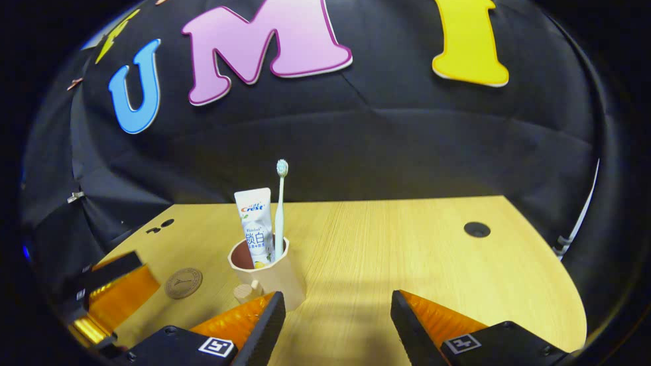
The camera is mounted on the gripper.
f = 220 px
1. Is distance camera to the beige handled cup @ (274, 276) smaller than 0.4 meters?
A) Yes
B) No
A
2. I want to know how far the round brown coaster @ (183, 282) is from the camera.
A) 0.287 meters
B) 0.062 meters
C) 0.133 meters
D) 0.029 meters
A
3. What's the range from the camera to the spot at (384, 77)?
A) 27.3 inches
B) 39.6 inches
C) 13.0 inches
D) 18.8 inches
C
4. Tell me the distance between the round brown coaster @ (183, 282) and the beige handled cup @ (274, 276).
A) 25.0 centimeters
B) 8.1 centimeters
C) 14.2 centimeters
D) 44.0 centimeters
A
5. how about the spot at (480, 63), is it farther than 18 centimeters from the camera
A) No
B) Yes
B
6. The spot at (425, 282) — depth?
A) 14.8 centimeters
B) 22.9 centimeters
B
